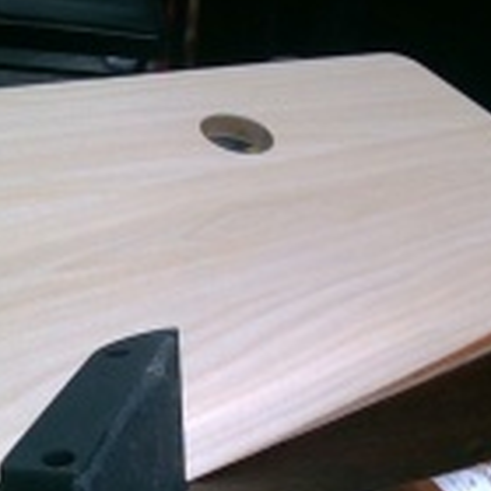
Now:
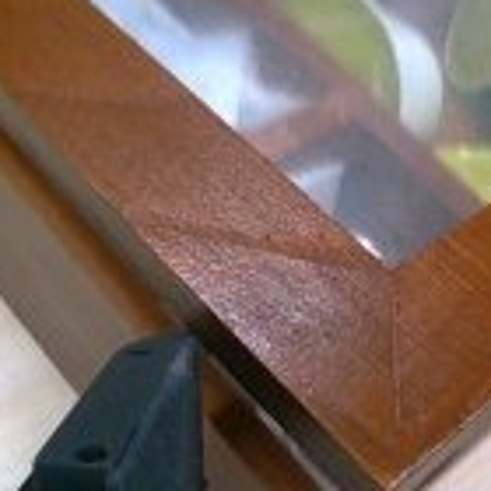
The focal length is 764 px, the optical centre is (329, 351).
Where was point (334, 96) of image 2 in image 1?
out of view
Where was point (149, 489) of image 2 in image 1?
on the gripper
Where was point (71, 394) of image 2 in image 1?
out of view
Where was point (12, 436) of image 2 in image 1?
out of view
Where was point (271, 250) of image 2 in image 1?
out of view
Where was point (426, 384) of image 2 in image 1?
out of view
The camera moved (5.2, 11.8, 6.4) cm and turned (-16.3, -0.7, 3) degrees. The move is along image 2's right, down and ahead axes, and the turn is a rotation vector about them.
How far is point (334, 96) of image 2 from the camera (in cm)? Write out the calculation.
Same point in image 1: out of view, so can't triangulate
Depth ≈ 15.1 cm
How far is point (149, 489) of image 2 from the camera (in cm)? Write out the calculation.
Same point in image 1: it moves with the camera, so can't triangulate
Depth ≈ 7.8 cm
